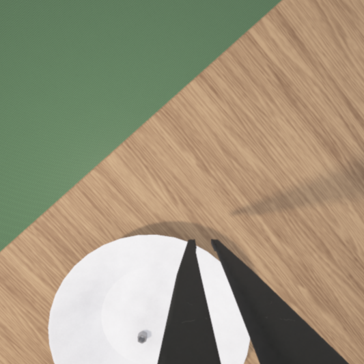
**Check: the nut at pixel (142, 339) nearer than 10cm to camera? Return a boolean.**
False

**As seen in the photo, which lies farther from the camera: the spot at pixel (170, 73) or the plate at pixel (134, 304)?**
spot at pixel (170, 73)

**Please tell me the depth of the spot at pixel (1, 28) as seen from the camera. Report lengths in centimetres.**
96.3

